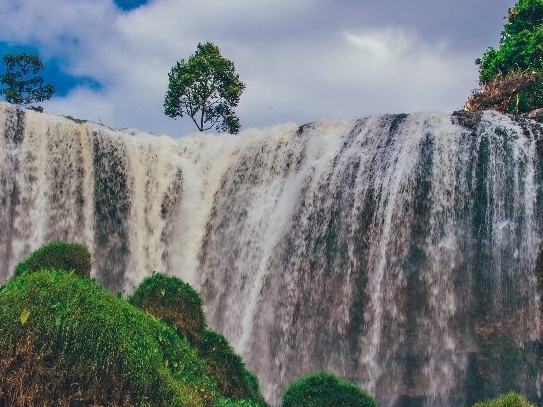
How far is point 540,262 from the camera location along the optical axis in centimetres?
1754

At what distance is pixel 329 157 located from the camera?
2145 cm

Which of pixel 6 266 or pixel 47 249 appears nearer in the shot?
pixel 47 249

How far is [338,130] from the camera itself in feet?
73.5

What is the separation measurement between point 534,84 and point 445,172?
7825 millimetres

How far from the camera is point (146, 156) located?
24.3m

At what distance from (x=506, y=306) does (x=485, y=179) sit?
129 inches

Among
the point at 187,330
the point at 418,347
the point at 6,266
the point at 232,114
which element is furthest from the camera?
the point at 232,114

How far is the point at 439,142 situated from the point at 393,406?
688 cm

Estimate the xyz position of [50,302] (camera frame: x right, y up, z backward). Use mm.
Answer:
(-2707, -1219, -9593)

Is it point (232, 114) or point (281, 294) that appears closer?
point (281, 294)

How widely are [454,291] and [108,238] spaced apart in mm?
10297

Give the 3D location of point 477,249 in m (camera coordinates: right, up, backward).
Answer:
(5.06, -1.12, -18.25)

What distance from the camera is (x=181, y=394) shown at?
967cm

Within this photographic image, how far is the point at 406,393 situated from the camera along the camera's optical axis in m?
17.8

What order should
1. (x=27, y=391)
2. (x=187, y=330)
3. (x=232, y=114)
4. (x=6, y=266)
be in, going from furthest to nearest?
(x=232, y=114), (x=6, y=266), (x=187, y=330), (x=27, y=391)

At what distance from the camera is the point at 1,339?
30.1ft

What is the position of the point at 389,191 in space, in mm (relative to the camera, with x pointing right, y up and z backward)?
(3038, 311, -19432)

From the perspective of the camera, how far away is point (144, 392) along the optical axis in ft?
30.9

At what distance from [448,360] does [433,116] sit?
673cm

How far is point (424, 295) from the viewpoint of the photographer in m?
18.2

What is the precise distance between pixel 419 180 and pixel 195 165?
8074 millimetres

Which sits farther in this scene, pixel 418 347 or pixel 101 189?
pixel 101 189
